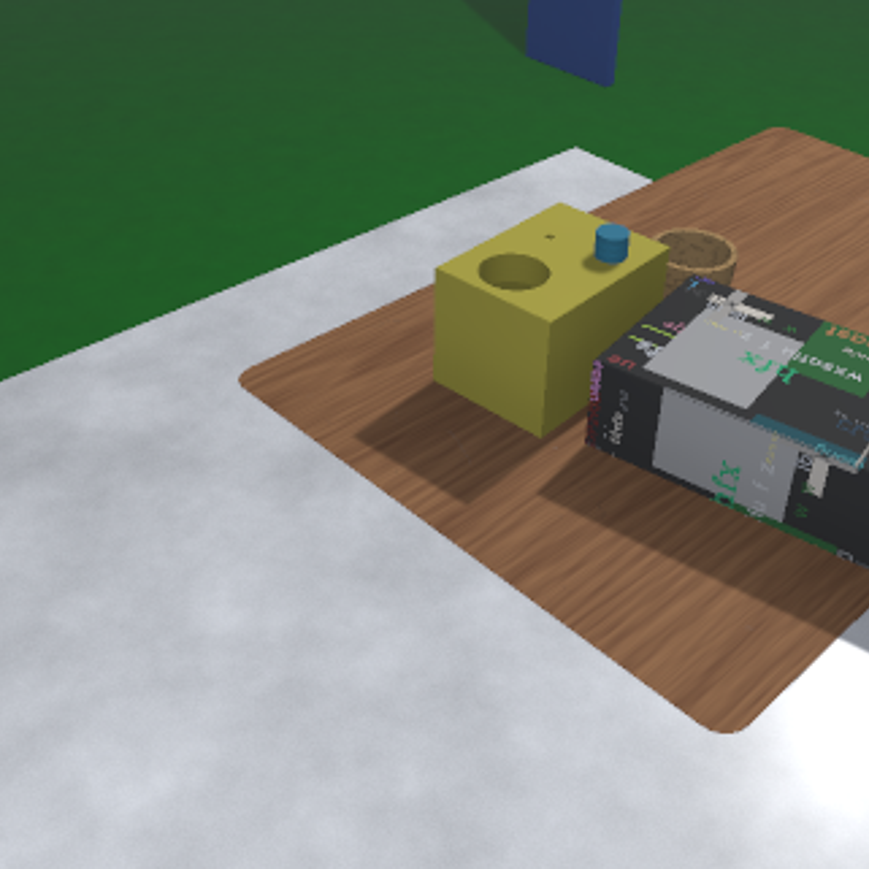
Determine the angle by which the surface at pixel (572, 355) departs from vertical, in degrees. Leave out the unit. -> 0
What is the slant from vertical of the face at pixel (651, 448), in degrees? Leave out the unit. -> 0
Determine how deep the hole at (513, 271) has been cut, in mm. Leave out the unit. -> 16
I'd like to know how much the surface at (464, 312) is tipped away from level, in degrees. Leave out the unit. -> 90
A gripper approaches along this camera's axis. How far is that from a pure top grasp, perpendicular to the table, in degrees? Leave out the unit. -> 52
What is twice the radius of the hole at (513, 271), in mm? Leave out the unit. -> 36
